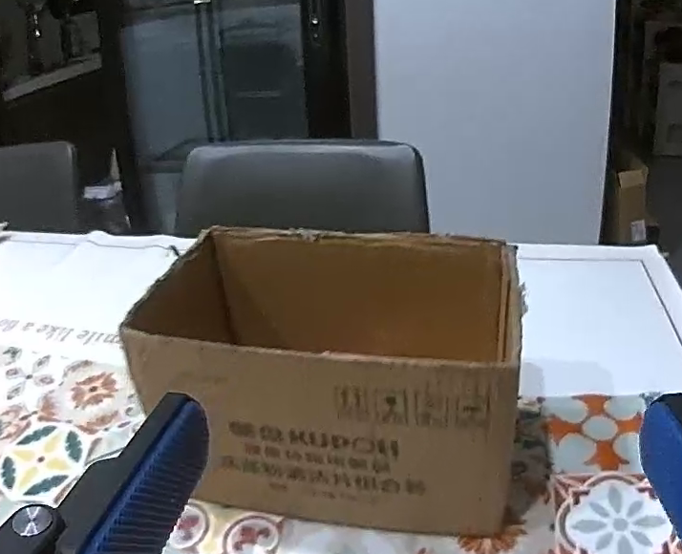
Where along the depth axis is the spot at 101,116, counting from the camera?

around 2641 mm

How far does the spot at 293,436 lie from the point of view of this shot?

around 332 mm

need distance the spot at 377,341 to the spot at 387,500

around 144 mm

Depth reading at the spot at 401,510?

around 348 mm

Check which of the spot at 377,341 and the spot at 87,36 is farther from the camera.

the spot at 87,36

